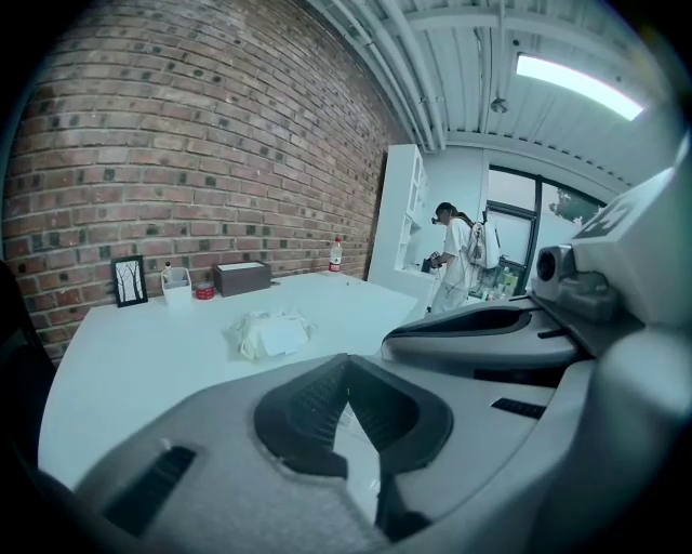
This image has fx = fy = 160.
1. Camera-to-point [314, 333] range?
412 mm
2. How far is point [497, 256] from where the picture was taken?
1057 mm
3. Range to point [418, 177]?
1379 mm
4. I'm checking: point [453, 298] further than 1800 mm from the camera? Return a boolean.
false
5. What depth does the camera see point [255, 181] at?
572 mm
6. For the log: distance between point [467, 340] and point [369, 392]?
57 mm
